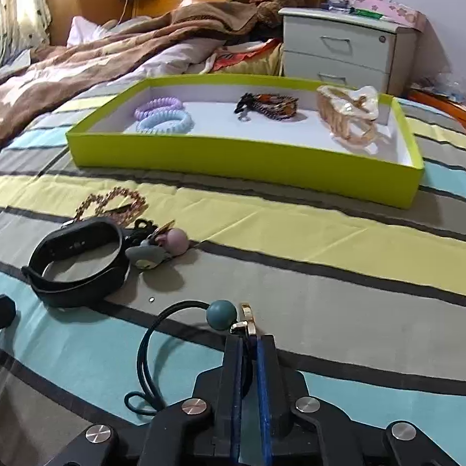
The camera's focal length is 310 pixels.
> Which half, bottom or top, does the shallow lime-green cardboard box at pixel (361, 176) occupy after the frame is given a three-quarter turn anticlockwise?
bottom
> Which way should the gripper drift, right or left, to steer clear of the shallow lime-green cardboard box at pixel (361, 176)?
left
